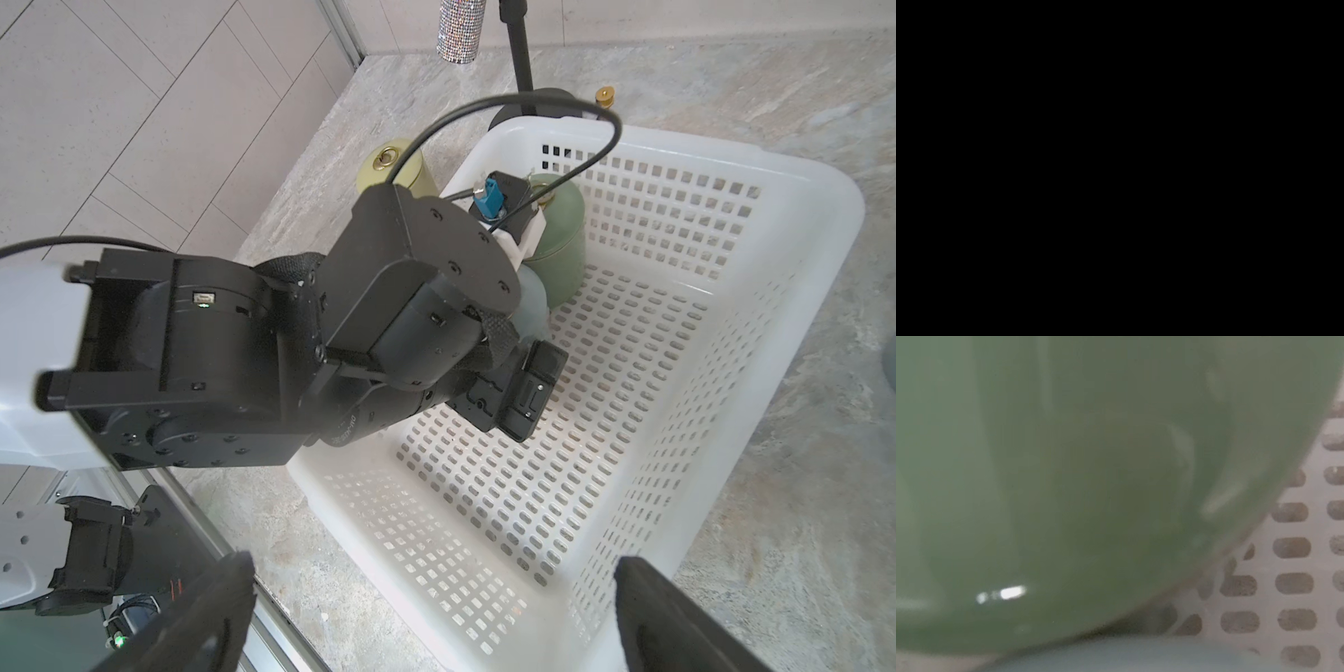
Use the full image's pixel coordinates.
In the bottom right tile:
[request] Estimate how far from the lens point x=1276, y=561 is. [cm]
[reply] 11.7 centimetres
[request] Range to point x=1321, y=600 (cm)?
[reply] 11.3 centimetres
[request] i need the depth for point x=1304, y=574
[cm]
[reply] 11.5 centimetres
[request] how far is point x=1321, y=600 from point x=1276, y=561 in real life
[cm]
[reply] 1.5 centimetres
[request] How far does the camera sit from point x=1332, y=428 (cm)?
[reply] 12.4 centimetres
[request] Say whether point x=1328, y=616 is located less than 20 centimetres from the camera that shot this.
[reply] Yes
